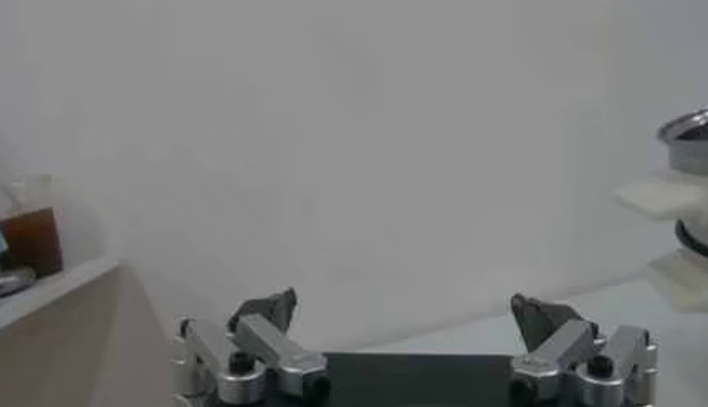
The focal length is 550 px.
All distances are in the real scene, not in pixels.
The vector from the point at <368, 144> to the point at <273, 197> has a length of 5 inches.
The camera sees the point at <368, 144> at a depth of 27 inches.
Of the two, the point at <204, 111> and the point at <667, 306>, the farther is the point at <204, 111>.
The point at <273, 197> is at a depth of 28 inches.
The straight-line distance between the point at <204, 111> and the point at <144, 229> is 7 inches.
The point at <310, 129> lies at roughly 27 inches from the camera.
